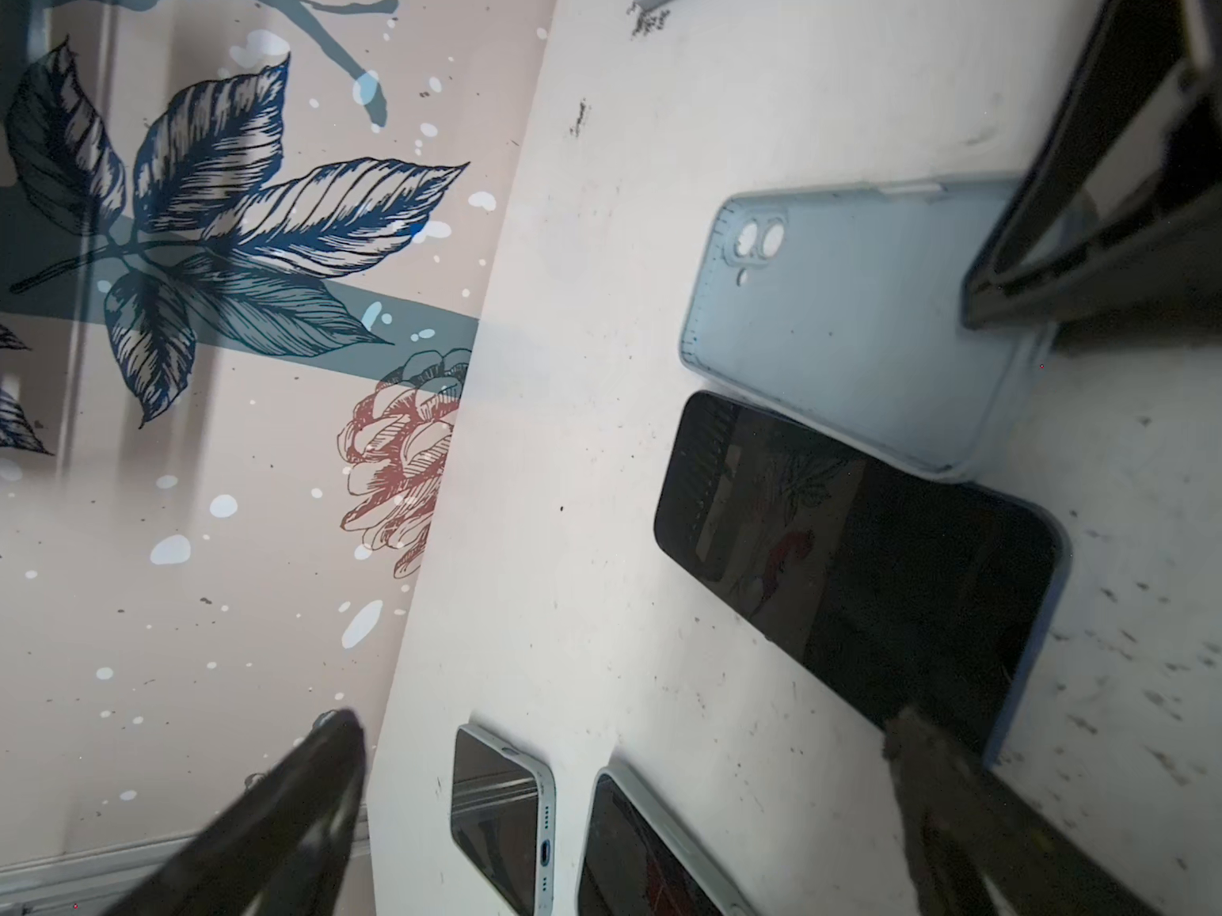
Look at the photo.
How wide is the phone, for grasping purposes? Approximately 6.8 cm
how long is the thing, the phone Approximately 14.6 cm
